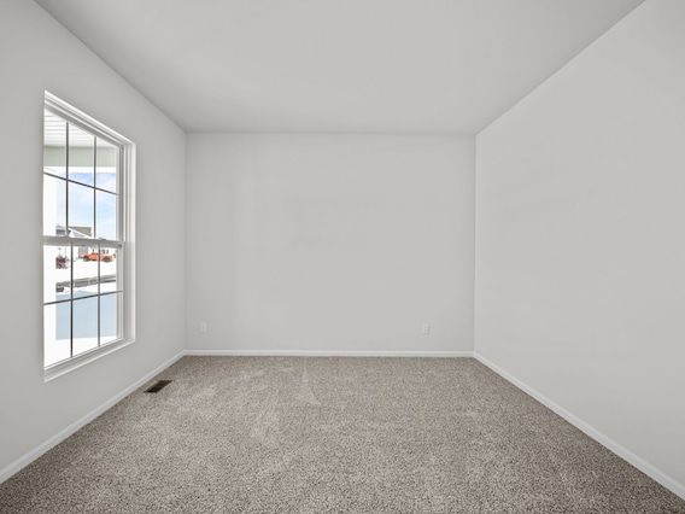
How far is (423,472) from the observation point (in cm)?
199

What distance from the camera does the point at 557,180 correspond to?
9.37 feet

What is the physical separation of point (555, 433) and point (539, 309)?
3.40ft

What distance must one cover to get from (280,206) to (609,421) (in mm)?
3655

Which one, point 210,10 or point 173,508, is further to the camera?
point 210,10

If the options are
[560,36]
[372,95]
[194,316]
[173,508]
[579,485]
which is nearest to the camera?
[173,508]

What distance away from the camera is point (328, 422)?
2.55 meters

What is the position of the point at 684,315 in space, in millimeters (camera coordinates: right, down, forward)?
(1829, 315, 1872)

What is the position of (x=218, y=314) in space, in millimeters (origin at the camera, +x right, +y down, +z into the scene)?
(-1591, 737, 4205)

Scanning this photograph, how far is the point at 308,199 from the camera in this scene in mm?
4246

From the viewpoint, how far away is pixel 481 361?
13.5ft

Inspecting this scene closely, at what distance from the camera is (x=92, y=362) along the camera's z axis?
8.17 feet

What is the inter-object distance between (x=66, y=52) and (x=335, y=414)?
328cm

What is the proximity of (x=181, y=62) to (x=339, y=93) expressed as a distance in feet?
4.49

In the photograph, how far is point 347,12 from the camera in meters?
2.10

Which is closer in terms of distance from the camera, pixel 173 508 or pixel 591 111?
pixel 173 508

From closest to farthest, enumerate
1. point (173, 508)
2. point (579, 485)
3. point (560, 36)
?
point (173, 508), point (579, 485), point (560, 36)

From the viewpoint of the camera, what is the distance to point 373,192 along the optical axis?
4288 mm

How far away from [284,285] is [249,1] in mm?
2957

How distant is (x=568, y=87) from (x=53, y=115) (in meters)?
3.84

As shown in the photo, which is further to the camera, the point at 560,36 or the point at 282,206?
the point at 282,206

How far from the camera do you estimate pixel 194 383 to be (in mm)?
3264

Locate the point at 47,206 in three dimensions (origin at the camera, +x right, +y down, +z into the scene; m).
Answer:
(-2.08, -0.35, 2.26)
